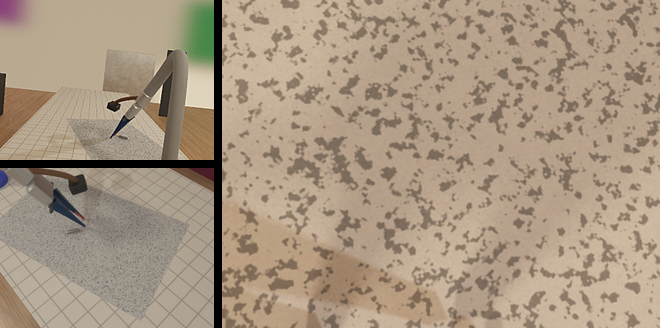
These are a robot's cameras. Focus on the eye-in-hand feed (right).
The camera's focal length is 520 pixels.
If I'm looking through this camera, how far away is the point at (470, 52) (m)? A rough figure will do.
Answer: 0.14 m
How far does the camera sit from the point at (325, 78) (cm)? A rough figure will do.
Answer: 13 cm
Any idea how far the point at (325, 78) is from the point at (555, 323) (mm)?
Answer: 80 mm
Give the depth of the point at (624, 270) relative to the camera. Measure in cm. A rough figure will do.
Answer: 13 cm
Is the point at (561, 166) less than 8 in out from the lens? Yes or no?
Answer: yes
